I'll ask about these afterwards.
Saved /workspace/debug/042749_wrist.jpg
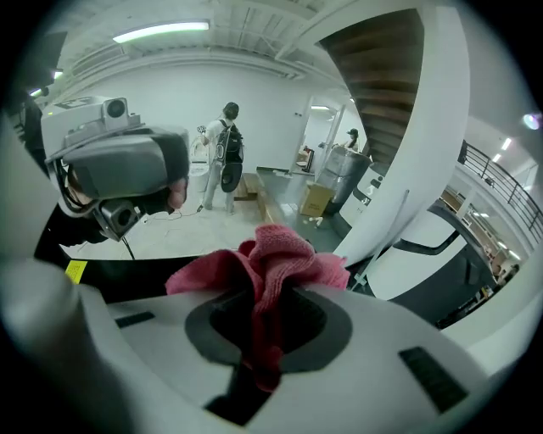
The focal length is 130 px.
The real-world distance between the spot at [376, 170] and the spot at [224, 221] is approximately 2.20 meters.
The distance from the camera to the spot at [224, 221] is 1.96 meters.
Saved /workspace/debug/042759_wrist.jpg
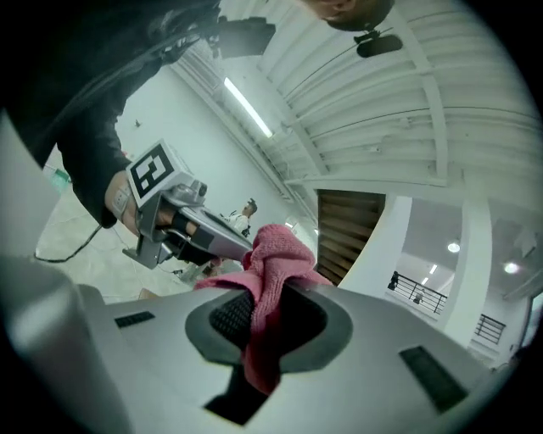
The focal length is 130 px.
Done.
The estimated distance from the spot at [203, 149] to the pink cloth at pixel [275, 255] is 3.35 meters.
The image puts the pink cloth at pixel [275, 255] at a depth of 0.09 meters.
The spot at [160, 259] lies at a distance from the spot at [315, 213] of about 3.63 meters.
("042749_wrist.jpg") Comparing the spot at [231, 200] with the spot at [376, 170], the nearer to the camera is the spot at [376, 170].
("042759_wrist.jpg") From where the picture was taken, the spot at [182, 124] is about 2.25 meters away.
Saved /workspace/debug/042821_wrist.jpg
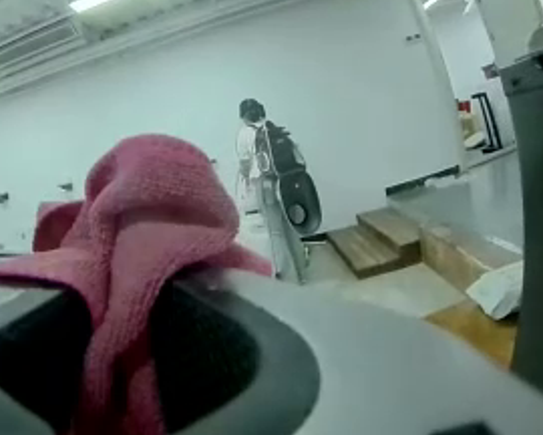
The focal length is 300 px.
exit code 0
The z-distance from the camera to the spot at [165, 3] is 2.67 meters.
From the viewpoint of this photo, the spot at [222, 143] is 3.32 meters away.
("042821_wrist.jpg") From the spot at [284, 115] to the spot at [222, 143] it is 0.74 meters.
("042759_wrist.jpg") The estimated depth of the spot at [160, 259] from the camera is 0.15 meters.
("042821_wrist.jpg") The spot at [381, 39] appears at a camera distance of 3.23 meters.
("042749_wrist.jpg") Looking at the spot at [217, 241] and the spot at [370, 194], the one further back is the spot at [217, 241].
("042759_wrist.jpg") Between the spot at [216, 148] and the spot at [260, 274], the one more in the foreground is the spot at [260, 274].
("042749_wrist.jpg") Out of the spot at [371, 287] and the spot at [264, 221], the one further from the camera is the spot at [264, 221].
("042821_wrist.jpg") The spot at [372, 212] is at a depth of 3.57 meters.
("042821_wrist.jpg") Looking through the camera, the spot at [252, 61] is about 3.12 meters away.
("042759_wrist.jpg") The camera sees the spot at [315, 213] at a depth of 3.47 meters.
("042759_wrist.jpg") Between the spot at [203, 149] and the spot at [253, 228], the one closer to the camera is the spot at [203, 149].
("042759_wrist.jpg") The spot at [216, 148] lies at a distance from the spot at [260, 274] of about 3.36 meters.
